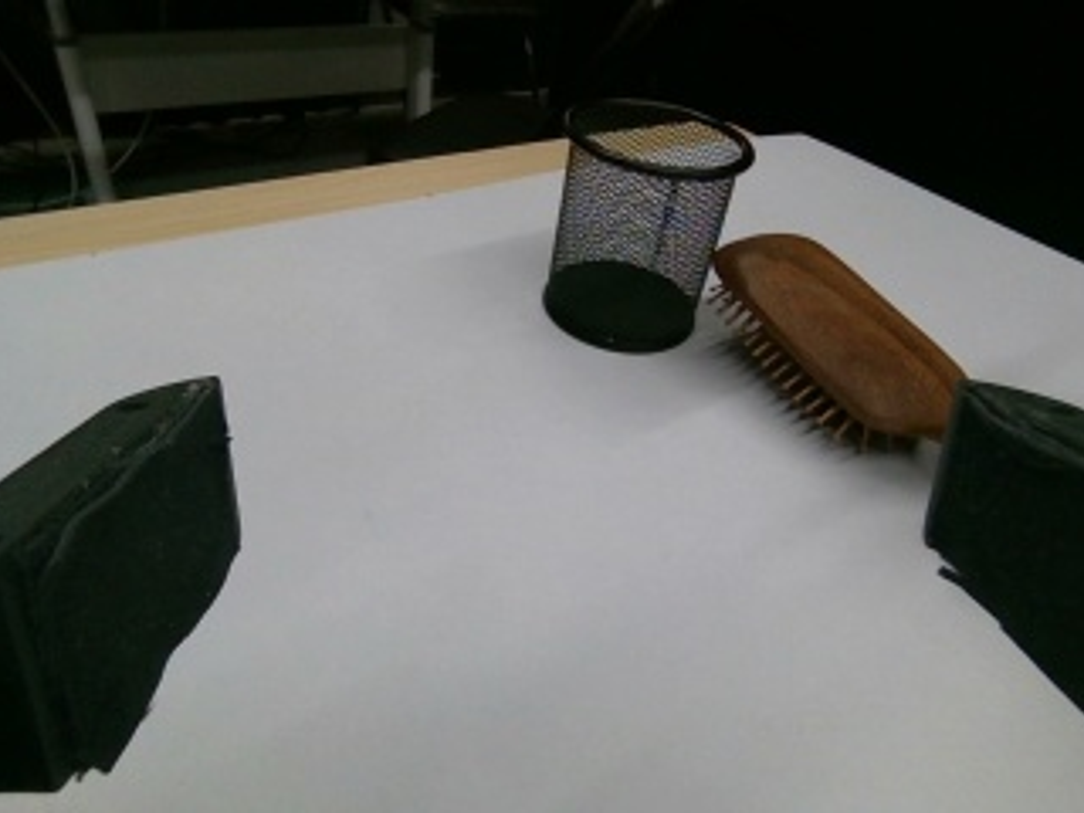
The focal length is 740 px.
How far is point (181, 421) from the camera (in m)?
0.08
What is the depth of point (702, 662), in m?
0.24
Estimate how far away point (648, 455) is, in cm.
31.9
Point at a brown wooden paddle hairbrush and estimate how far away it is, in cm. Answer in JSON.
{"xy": [848, 357], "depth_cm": 32.5}
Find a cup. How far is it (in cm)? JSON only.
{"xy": [648, 218], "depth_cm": 32.6}
